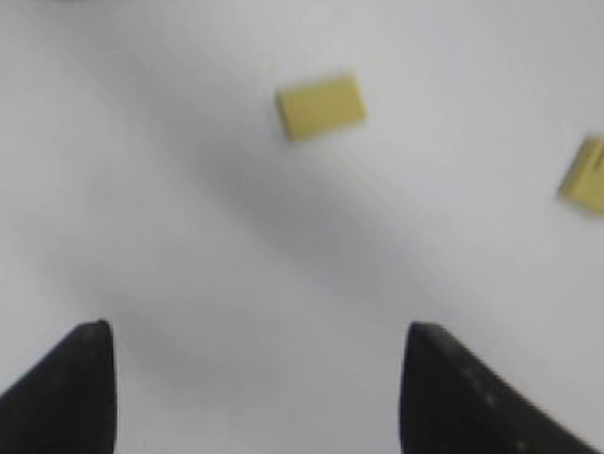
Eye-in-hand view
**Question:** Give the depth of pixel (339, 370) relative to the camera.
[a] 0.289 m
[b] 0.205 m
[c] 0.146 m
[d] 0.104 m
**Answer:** a

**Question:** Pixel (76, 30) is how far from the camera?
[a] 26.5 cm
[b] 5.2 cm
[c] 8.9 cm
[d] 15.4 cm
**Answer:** a

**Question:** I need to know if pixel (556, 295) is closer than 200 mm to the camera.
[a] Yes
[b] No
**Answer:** b

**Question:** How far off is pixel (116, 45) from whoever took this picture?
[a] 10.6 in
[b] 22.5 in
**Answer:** a

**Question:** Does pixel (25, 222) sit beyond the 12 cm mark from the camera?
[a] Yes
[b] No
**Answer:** a

